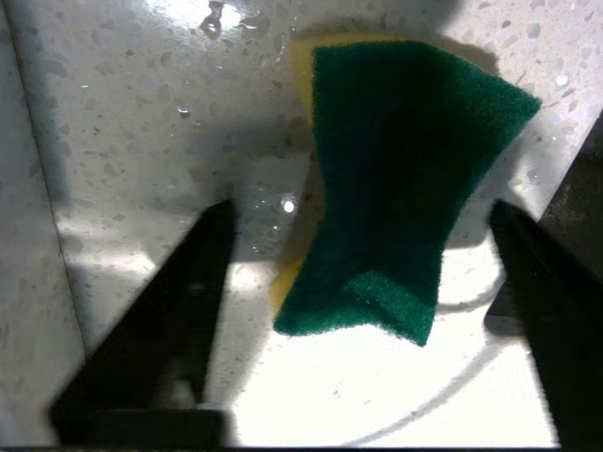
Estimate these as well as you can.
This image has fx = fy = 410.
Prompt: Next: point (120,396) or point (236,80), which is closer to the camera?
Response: Point (120,396)

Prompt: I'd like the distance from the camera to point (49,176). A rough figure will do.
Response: 11 cm

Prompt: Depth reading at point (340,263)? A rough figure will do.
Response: 12 cm

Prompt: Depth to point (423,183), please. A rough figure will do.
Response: 10 cm

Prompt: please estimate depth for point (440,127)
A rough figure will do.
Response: 9 cm

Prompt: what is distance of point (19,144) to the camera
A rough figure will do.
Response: 10 cm

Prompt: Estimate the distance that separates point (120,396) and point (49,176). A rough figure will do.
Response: 7 cm

